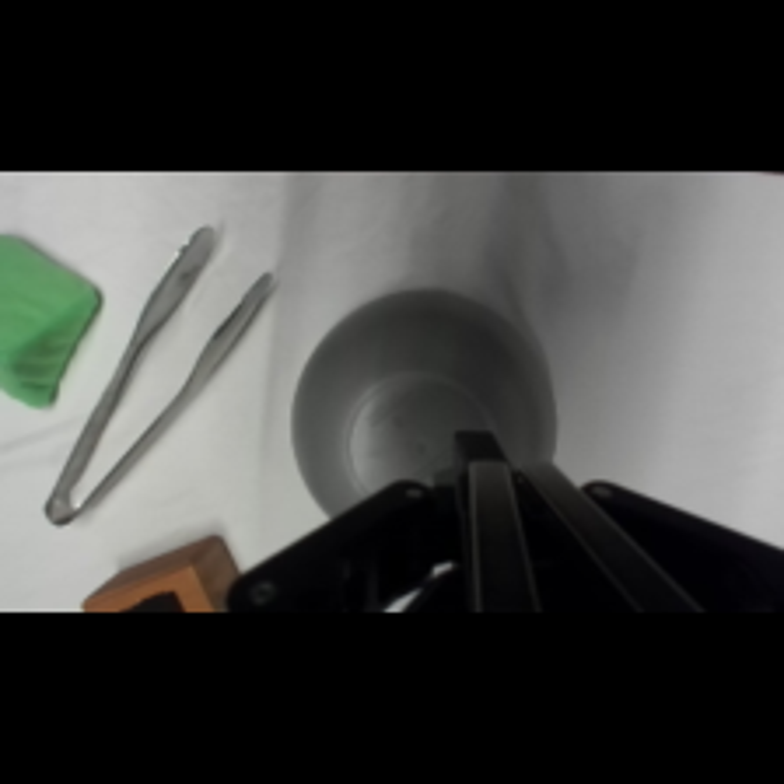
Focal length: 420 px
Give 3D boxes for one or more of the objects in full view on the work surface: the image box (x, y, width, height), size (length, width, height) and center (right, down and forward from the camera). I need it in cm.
metal tongs: [46, 228, 227, 297], [23.2, 5.7, 2.1], [-16.4, 0.4, 28.4] cm

